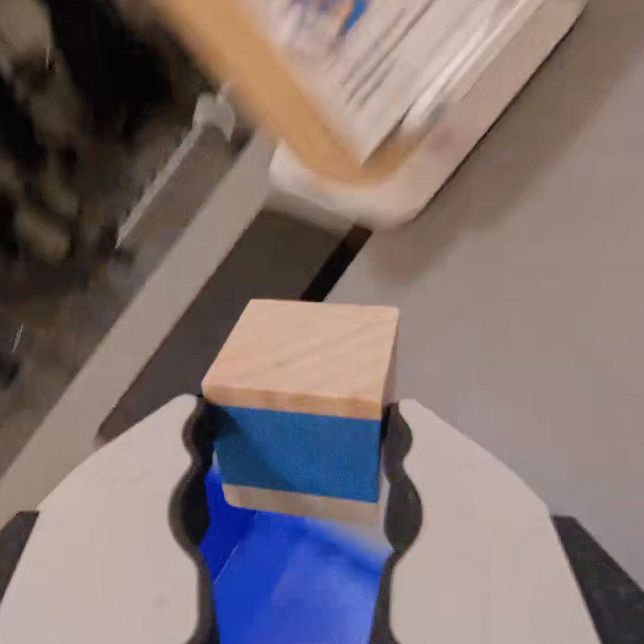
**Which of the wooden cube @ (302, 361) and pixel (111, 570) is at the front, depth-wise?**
pixel (111, 570)

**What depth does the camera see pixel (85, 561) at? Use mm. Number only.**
75

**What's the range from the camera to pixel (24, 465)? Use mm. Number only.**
489

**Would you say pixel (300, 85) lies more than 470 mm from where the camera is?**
nope

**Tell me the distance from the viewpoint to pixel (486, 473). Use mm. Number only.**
99

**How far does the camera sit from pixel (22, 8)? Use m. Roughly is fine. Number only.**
2.84

